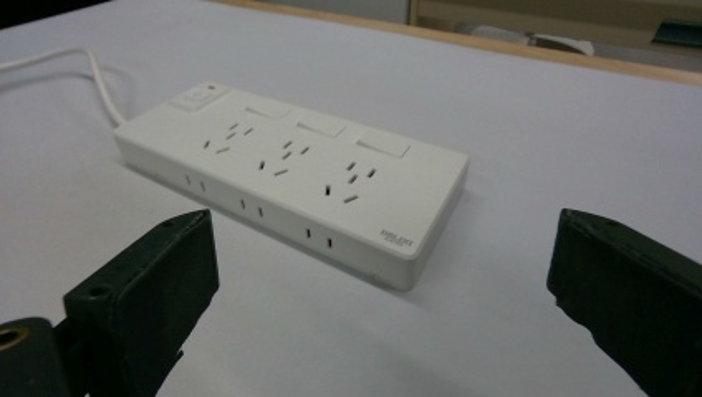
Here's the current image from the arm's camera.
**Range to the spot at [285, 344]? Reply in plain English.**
The spot at [285, 344] has a depth from the camera of 0.150 m.

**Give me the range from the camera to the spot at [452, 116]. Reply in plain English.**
The camera's distance to the spot at [452, 116] comes out to 0.282 m.

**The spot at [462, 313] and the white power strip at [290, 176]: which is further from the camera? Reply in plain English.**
Of the pair the spot at [462, 313] and the white power strip at [290, 176], the one farther out is the white power strip at [290, 176].

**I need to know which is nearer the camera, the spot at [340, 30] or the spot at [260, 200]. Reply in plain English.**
Of the spot at [340, 30] and the spot at [260, 200], the camera is closer to the spot at [260, 200].

